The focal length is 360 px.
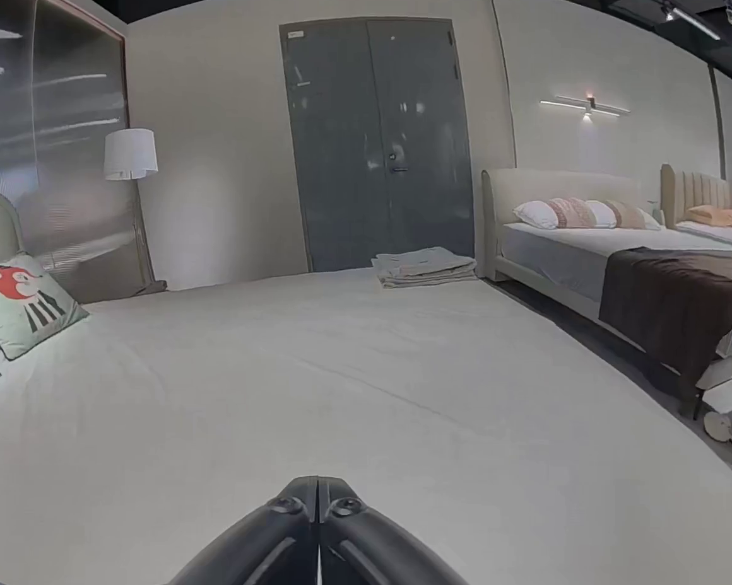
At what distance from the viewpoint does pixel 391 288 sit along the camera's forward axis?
41.82 inches

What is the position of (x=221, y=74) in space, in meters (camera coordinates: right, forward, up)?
(-1.119, 2.446, 1.827)

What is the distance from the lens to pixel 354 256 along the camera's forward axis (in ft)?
9.767

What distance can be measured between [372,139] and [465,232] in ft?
3.623

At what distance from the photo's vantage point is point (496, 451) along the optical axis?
14.77 inches

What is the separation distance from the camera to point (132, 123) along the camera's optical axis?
2422mm

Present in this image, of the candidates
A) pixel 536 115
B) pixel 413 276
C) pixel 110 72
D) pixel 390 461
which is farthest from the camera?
pixel 536 115

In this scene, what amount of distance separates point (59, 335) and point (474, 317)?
1268mm

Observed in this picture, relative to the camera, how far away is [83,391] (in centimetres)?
54.1

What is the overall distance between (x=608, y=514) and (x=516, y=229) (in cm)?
255.5

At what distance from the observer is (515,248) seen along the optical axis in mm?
2566

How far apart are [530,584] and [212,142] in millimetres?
3103

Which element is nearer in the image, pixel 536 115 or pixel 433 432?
pixel 433 432

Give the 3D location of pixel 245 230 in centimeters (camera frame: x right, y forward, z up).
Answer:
(-97.1, 279.6, 52.2)

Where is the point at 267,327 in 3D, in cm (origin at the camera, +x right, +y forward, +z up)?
(-23.1, 82.1, -8.1)

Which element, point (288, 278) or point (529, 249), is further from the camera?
point (529, 249)

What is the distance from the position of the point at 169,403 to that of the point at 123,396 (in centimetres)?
11.7

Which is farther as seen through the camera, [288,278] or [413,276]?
[288,278]

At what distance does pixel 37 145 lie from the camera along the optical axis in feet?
4.429

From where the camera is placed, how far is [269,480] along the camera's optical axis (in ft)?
1.147

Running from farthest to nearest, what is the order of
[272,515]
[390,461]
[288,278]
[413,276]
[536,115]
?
1. [536,115]
2. [288,278]
3. [413,276]
4. [390,461]
5. [272,515]

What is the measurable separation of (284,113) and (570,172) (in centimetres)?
251.6

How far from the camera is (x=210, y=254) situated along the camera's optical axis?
9.195 feet
